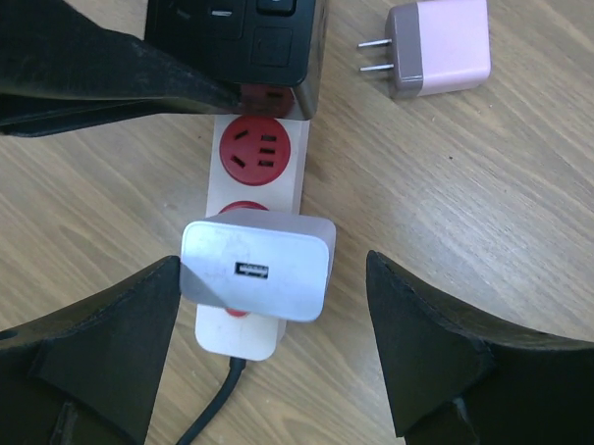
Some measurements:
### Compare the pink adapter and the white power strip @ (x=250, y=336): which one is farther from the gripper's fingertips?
The pink adapter.

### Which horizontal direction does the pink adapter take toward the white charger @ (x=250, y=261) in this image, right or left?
Left.

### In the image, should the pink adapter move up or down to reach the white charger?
Down.

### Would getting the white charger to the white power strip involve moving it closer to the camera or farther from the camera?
Farther.

